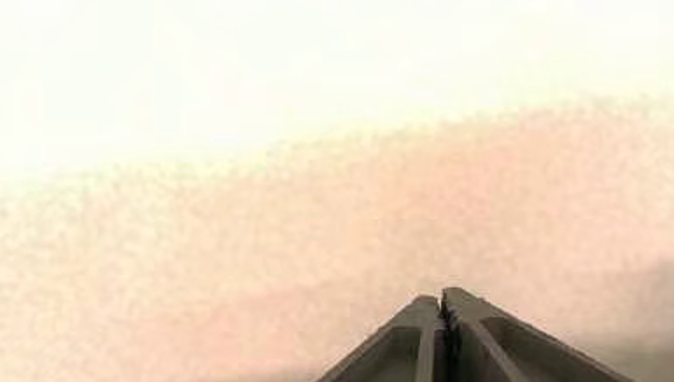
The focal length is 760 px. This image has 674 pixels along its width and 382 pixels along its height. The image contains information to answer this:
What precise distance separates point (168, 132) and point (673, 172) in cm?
14.4

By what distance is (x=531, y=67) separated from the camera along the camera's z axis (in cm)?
21.6

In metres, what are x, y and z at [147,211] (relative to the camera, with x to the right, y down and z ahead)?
(-0.053, 0.006, 0.221)

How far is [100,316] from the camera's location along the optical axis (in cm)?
21.8

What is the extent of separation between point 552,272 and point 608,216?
0.02 m

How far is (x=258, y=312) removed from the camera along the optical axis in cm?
21.3

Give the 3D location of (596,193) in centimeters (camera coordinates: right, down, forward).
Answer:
(7.3, 0.1, 20.9)

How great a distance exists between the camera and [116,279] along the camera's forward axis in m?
0.22

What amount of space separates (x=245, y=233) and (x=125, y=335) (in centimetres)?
4.4

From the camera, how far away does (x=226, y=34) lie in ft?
0.75

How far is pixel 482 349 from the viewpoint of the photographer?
108 mm

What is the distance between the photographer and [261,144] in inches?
8.68

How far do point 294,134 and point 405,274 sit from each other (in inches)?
2.01

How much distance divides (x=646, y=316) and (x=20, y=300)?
175mm

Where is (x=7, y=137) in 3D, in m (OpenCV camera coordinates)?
(-0.096, -0.016, 0.229)

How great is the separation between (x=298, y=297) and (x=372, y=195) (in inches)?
1.38

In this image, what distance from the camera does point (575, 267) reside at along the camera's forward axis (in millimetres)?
206

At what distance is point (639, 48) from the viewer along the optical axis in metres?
0.21
